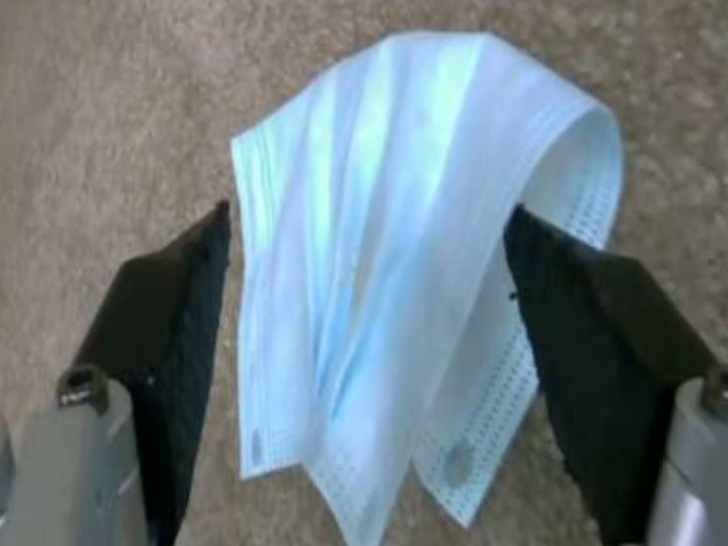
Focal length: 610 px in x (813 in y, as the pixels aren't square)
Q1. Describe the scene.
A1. A pale blue disposable face mask lies crumpled and partly folded over on a brown, speckled surface. The two dark fingers of a gripper, with grey parts at their bases, reach in from the lower left and right on either side of it.

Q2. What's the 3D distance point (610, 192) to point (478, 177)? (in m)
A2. approx 0.029 m

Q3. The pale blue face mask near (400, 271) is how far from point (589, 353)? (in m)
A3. That's roughly 0.065 m.

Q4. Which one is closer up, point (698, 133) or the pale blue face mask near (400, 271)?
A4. Point (698, 133), it seems.

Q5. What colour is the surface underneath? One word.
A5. Brown

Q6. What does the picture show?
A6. A crumpled pale blue face mask on a brown surface, between the two black fingers of a gripper.

